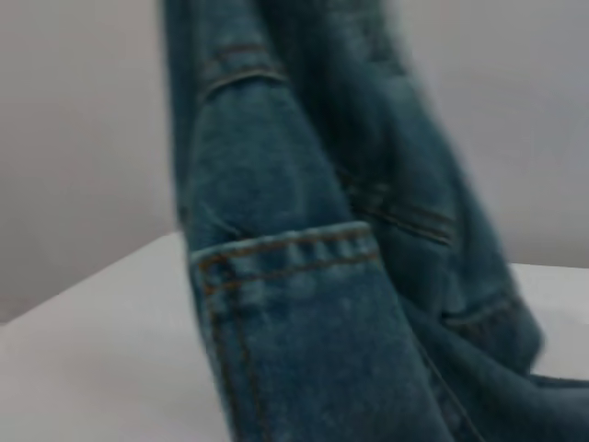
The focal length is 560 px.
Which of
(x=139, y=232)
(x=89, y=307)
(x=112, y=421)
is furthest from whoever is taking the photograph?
(x=139, y=232)

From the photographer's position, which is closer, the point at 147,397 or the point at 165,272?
the point at 147,397

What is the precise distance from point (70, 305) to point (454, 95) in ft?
1.423

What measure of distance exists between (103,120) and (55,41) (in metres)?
0.110

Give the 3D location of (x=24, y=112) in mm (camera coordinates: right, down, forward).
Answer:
(-384, -152, 782)

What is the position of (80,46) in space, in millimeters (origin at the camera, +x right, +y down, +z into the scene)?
(-273, -218, 698)

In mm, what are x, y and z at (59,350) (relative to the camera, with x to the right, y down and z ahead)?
(-209, 111, 488)

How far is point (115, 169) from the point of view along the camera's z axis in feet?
2.497

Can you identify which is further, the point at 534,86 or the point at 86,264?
the point at 86,264

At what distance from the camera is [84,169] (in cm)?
78.4

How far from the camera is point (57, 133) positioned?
77.5 cm

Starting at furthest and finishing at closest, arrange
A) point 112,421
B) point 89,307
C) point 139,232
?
point 139,232, point 89,307, point 112,421

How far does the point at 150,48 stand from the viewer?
2.166 feet

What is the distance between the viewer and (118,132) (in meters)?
0.731

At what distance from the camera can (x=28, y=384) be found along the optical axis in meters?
0.442

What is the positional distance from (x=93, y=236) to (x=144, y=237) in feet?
0.321

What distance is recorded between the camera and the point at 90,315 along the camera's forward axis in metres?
0.543

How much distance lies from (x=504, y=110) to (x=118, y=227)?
22.03 inches

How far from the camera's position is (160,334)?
0.461 m

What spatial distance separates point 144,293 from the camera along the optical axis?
0.561 m

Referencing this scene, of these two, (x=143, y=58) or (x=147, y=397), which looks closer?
(x=147, y=397)

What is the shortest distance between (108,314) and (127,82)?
30.7cm

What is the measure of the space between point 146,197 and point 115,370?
37.2cm
